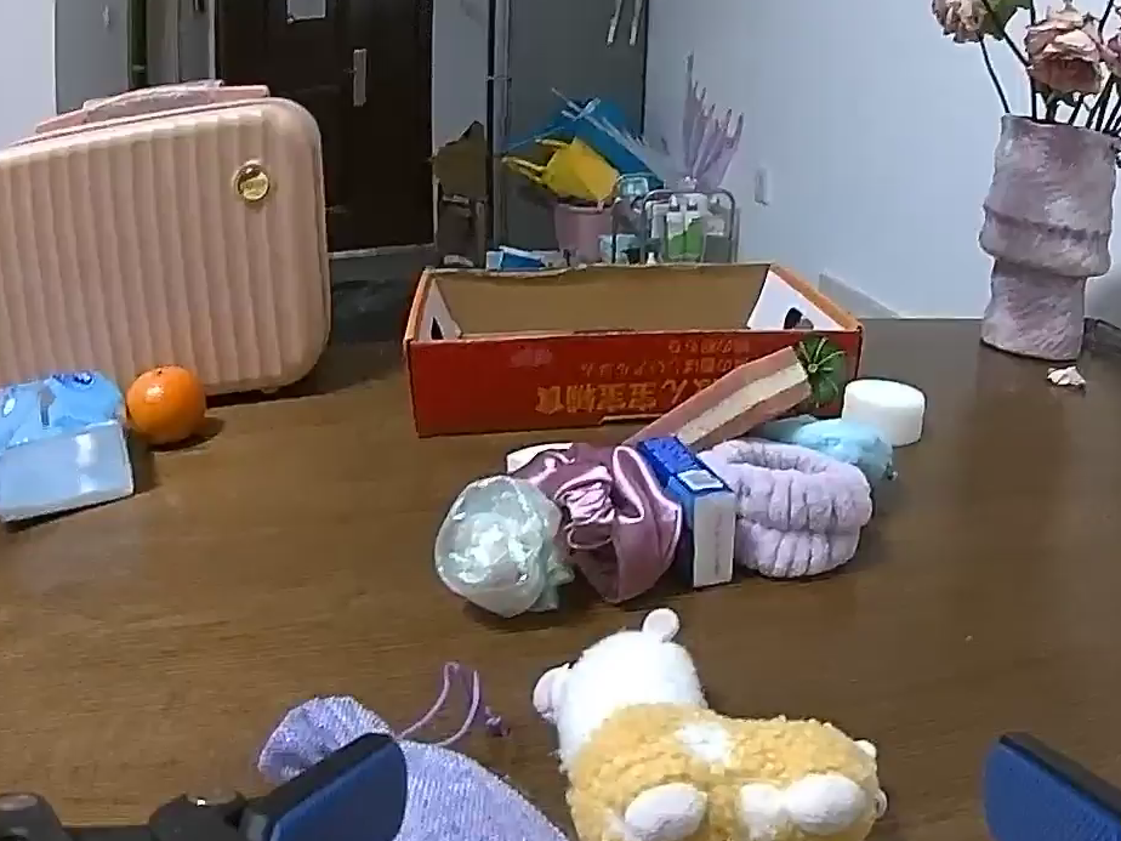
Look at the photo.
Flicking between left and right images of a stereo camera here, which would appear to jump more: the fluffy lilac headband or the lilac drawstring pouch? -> The lilac drawstring pouch.
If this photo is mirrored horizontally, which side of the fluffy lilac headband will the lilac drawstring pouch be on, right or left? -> Right.
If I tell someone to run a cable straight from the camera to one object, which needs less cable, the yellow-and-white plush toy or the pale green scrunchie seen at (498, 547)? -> The yellow-and-white plush toy.
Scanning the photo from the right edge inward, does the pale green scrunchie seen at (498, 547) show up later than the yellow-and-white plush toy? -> Yes.
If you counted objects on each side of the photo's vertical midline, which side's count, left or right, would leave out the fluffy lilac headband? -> Left.
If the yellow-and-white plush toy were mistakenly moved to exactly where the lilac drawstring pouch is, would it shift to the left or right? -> Left.
